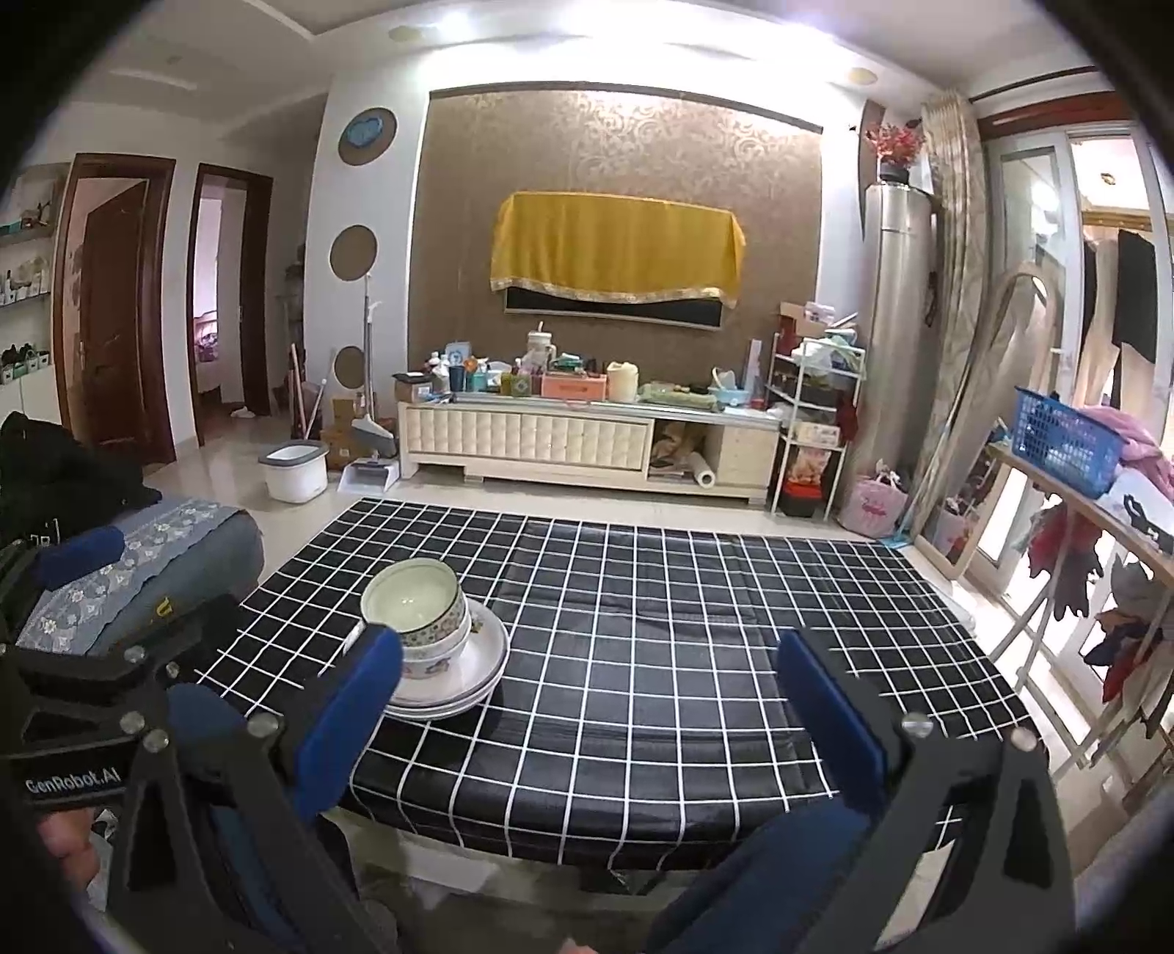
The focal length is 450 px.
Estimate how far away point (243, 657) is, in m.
0.415
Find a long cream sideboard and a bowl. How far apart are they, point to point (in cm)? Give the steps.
Long cream sideboard: pixel (511, 439), depth: about 196.6 cm
Bowl: pixel (417, 597), depth: about 41.2 cm
Offset across the image: about 39.7 cm
Depth offset = 196.6 - 41.2 = 155.4 cm
Straight-line distance = sqrt(offset across the image^2 + depth offset^2) = sqrt(39.7^2 + 155.4^2) = 160.4 cm
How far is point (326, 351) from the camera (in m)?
2.135
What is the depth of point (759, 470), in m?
2.005
